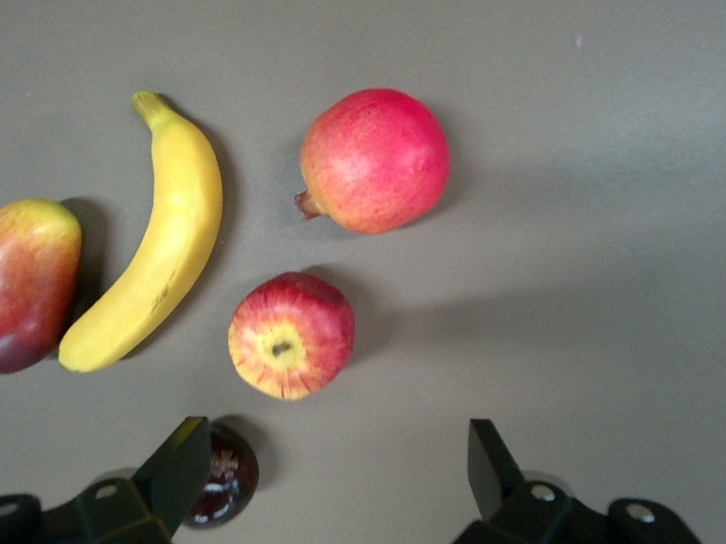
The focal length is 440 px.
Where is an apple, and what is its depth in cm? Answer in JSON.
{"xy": [290, 334], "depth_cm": 23.4}
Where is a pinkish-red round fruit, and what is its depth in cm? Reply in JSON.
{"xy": [374, 153], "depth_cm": 20.5}
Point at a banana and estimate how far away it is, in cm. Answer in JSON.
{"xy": [170, 260], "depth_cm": 26.2}
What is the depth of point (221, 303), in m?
0.302
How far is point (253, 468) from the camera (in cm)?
28.8
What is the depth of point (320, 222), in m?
0.286
